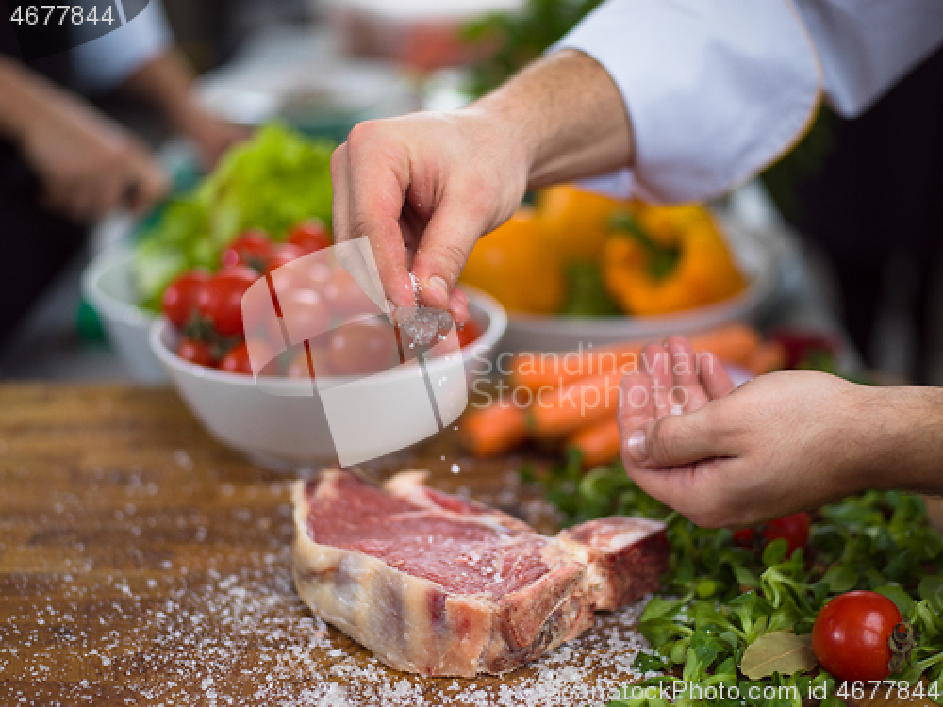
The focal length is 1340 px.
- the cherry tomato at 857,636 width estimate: 4.2 centimeters.
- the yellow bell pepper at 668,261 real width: 7.6 centimeters.
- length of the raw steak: 17.5 centimeters.
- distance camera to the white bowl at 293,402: 75.8 centimeters.
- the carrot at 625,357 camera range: 87.2 centimeters.
